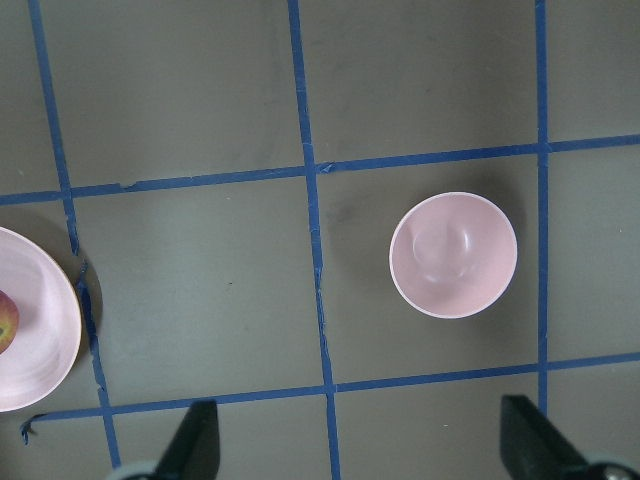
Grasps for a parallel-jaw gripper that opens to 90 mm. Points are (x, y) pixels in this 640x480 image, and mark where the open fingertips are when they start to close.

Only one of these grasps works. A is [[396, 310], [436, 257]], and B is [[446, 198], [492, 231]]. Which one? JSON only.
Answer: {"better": "A", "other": "too_narrow"}

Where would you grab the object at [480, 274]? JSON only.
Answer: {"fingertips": [[452, 239], [487, 190]]}

